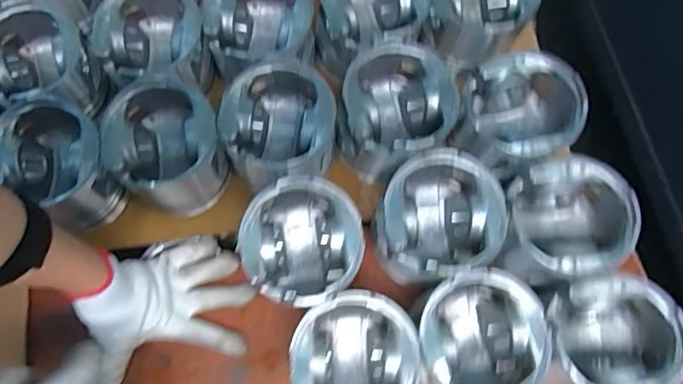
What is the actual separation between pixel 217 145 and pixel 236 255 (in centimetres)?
12.0

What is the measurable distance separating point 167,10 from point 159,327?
1.112ft

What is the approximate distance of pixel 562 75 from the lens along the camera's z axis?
512 millimetres

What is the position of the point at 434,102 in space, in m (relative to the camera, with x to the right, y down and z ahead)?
(0.089, -0.086, 0.520)

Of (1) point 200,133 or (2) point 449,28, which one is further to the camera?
(2) point 449,28

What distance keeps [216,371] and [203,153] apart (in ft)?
0.72

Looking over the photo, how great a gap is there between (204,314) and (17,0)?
1.218 feet

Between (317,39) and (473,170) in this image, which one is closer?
(473,170)

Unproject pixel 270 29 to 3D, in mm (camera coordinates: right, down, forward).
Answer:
(-82, -180, 584)

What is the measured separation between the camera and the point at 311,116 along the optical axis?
1.602ft

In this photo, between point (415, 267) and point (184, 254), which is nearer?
point (415, 267)

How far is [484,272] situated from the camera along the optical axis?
0.45 metres

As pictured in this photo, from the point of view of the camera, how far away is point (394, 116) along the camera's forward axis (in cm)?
55.5

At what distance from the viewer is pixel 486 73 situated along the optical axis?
0.52m

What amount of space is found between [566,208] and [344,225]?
23.7cm

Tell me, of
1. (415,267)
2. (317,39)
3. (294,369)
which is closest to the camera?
(294,369)

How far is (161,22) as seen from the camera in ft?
1.85

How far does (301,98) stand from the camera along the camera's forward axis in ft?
1.76

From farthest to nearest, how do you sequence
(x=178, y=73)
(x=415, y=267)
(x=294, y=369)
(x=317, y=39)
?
(x=317, y=39) → (x=178, y=73) → (x=415, y=267) → (x=294, y=369)

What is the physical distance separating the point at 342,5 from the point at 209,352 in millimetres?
378

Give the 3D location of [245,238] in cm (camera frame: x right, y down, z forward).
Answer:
(-8.6, 4.2, 44.4)

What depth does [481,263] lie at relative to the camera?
1.460 feet

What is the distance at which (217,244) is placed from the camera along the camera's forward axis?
20.98 inches
